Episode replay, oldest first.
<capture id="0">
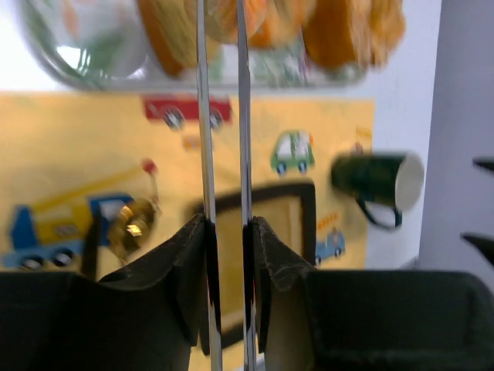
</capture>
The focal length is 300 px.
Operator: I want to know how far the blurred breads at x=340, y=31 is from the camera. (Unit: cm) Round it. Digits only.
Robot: 35
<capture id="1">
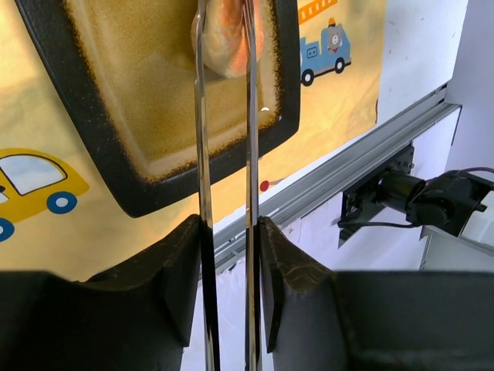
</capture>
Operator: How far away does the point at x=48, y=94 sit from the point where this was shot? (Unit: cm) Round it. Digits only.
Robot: 19
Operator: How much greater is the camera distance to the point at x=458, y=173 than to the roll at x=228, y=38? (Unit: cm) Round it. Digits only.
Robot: 23
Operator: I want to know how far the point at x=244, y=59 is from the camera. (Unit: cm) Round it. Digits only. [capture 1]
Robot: 22
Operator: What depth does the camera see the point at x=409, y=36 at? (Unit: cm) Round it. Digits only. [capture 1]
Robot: 42
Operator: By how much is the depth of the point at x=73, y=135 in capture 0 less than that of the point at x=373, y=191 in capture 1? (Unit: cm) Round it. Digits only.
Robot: 25
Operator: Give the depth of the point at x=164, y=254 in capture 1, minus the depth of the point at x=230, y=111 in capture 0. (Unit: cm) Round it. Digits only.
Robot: -25
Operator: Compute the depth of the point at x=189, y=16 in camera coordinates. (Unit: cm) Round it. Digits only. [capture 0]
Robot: 27
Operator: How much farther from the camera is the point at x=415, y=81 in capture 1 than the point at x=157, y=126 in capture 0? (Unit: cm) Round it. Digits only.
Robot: 19
